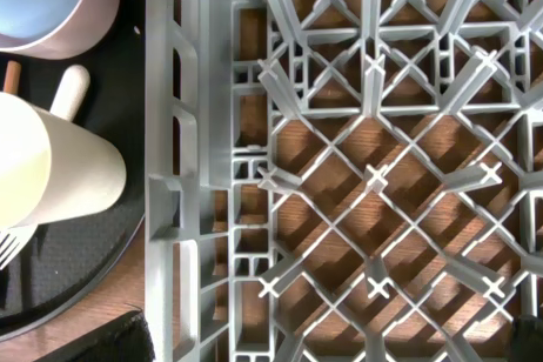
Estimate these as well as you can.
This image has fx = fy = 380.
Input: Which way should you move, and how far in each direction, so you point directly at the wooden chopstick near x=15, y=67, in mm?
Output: 248 millimeters to the left and 38 millimeters up
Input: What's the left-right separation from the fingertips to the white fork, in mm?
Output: 246 millimeters to the left
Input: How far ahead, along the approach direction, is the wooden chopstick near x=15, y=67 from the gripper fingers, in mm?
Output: 237 millimeters
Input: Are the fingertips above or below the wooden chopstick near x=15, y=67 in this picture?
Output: below
